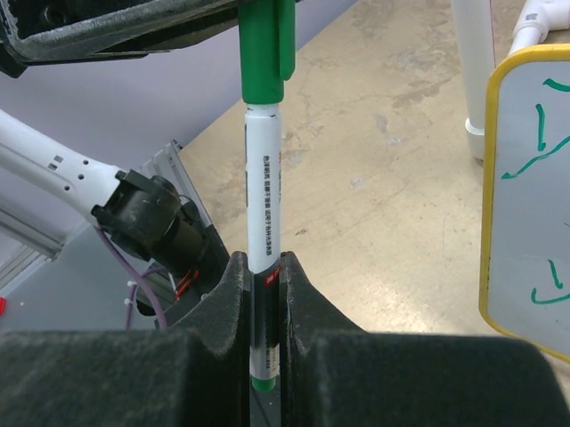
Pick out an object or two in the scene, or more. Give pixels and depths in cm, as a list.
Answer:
- white marker (262, 187): 10.6 cm

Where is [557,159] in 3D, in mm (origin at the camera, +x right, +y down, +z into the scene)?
(132, -26, 191)

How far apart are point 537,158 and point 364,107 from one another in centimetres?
35.5

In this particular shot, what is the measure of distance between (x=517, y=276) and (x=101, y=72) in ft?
2.053

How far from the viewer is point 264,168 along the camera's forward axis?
4.08 inches

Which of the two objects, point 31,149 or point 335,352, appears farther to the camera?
point 31,149

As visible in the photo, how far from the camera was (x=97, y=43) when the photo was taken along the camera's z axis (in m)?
0.098

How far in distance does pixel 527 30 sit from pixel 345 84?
0.232 m

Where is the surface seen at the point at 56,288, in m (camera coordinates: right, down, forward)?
(-0.397, 0.131, 0.650)

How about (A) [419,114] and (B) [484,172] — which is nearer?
(B) [484,172]

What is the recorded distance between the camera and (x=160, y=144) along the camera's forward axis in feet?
2.368

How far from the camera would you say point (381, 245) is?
15.88 inches

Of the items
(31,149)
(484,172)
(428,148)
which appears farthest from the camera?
(428,148)

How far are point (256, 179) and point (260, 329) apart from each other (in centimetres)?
4.0

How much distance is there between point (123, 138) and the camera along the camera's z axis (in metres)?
0.684

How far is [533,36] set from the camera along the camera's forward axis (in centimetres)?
42.6

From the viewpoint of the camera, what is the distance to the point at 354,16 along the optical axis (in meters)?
0.674

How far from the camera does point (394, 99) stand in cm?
51.4
